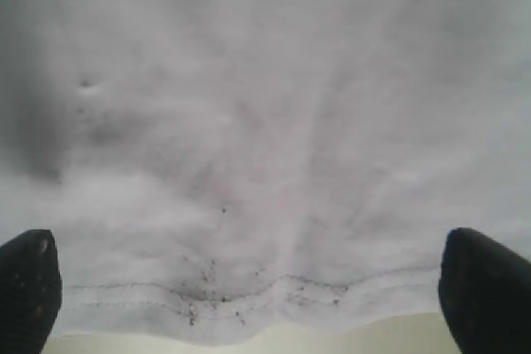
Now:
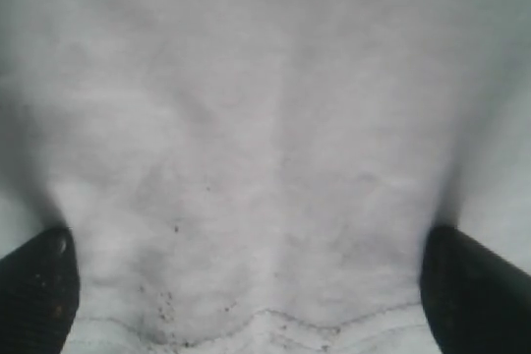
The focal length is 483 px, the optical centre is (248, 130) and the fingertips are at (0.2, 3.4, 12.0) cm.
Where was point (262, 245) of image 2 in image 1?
[289, 223]
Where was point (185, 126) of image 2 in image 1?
[236, 130]
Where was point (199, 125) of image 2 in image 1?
[247, 129]
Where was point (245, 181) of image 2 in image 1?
[280, 173]
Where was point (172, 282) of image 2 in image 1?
[216, 251]
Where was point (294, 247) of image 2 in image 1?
[315, 225]
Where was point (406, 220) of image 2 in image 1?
[409, 205]
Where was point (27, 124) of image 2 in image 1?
[105, 126]
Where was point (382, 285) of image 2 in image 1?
[383, 254]
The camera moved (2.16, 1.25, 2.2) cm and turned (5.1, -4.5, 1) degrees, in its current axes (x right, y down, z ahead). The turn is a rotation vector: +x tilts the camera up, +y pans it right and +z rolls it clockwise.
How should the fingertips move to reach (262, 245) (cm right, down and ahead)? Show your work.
Match in image 1: (289, 223)
Lens distortion: small
With the camera's turn undone = (289, 223) rotated by (-5.1, 4.5, -1) degrees = (331, 269)
Parallax in x = 331 - 262 = 69 px
Pixels from centre = 331 - 248 = 83 px
Depth = (focal length * move right - pixels from centre * move ahead) / parallax = (483 * 2.16 - 83 * 2.2) / 69 = (1043.28 - 182.6) / 69 = 860.68 / 69 = 12.5 cm
Right of the camera = (x - centre x) * depth / focal length = (262 - 248) * 12.5 / 483 = 0.4 cm
Down from the camera = (y - centre y) * depth / focal length = (245 - 130) * 12.5 / 483 = 3.0 cm
Offset = (right, down, depth) - fingertips = (0.4, 3.0, 12.5) - (0.2, 3.4, 12.0) = (0.2, -0.4, 0.5) cm
Is that point where the fingertips would close? maybe
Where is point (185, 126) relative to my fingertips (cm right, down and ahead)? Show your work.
Match in image 1: (236, 130)
Lens distortion: small
With the camera's turn undone = (236, 130) rotated by (-5.1, 4.5, -1) degrees = (274, 173)
Parallax in x = 274 - 185 = 89 px
Pixels from centre = 274 - 248 = 26 px
Depth = (focal length * move right - pixels from centre * move ahead) / parallax = (483 * 2.16 - 26 * 2.2) / 89 = (1043.28 - 57.2) / 89 = 986.08 / 89 = 11.1 cm
Right of the camera = (x - centre x) * depth / focal length = (185 - 248) * 11.1 / 483 = -1.4 cm
Down from the camera = (y - centre y) * depth / focal length = (126 - 130) * 11.1 / 483 = -0.1 cm
Offset = (right, down, depth) - fingertips = (-1.4, -0.1, 11.1) - (0.2, 3.4, 12.0) = (-1.6, -3.5, -0.9) cm
Is that point where the fingertips would close? no
